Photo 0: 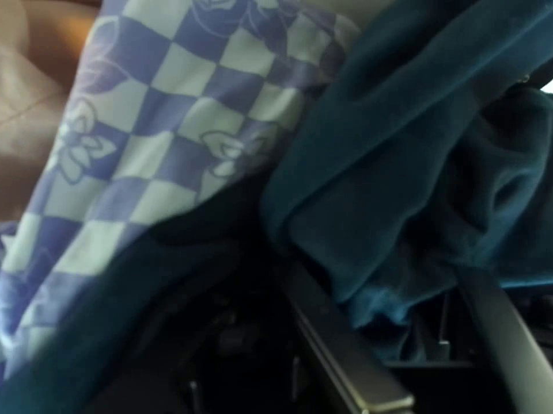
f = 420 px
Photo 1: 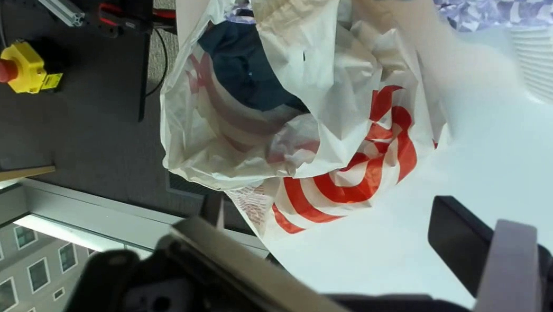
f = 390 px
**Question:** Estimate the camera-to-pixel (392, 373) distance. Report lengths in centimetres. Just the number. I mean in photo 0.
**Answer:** 7

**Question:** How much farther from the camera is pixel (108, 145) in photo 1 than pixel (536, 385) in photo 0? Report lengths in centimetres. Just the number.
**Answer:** 166

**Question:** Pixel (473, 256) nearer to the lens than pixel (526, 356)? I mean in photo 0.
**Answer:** No.

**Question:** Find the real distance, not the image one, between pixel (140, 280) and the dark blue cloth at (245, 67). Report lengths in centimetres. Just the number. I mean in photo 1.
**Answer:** 44

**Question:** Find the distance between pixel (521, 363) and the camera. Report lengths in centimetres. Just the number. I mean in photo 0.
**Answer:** 9

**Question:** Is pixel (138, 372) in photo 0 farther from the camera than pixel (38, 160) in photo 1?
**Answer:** No.

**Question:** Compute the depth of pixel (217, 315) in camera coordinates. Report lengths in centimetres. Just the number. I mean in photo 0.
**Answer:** 10

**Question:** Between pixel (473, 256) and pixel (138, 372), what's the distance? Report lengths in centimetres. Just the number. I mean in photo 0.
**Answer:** 9

